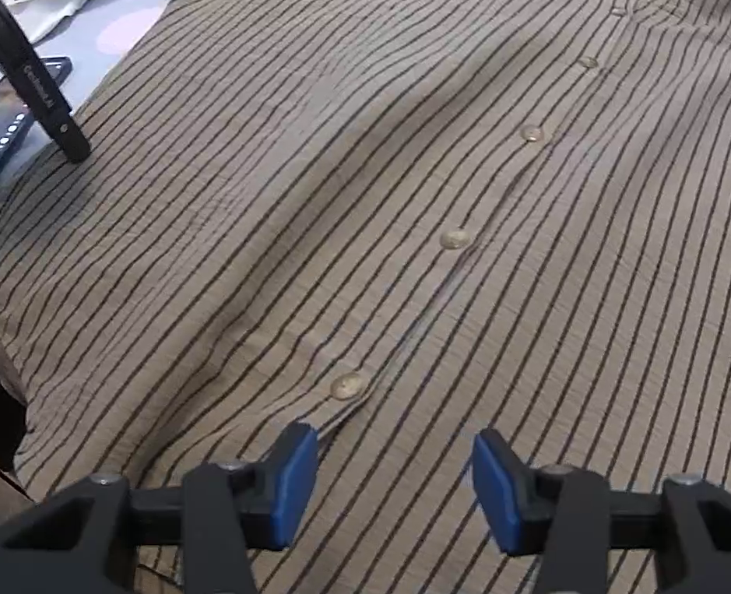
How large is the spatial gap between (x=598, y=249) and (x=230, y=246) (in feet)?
0.600

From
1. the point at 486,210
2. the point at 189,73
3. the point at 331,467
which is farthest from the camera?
the point at 189,73

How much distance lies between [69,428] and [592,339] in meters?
0.242

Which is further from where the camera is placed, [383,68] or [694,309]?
[383,68]

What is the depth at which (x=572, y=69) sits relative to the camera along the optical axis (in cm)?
35.6

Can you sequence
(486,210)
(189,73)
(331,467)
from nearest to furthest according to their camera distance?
(331,467) < (486,210) < (189,73)

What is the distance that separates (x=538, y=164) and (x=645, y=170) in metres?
0.066

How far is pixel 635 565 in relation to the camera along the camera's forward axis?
7.46 inches

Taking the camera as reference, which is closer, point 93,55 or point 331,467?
point 331,467

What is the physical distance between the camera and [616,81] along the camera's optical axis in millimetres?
350

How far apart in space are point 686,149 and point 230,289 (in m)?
0.280

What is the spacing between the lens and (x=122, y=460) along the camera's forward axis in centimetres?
22.7

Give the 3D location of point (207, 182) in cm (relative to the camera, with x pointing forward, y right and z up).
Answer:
(31.0, -8.8, 6.3)

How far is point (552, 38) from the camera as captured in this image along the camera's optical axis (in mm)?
374

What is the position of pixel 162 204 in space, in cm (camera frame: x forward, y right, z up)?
(30.2, -11.2, 5.0)

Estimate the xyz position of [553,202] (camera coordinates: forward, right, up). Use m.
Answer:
(0.292, 0.099, 0.050)

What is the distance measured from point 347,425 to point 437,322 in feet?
0.201

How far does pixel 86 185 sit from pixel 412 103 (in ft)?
0.662

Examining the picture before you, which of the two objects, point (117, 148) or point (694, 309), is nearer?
point (694, 309)

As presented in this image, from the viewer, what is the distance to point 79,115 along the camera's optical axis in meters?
0.352

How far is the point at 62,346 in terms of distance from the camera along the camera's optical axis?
10.33 inches

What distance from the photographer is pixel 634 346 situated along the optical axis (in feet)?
0.805

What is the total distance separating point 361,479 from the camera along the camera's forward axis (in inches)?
8.74
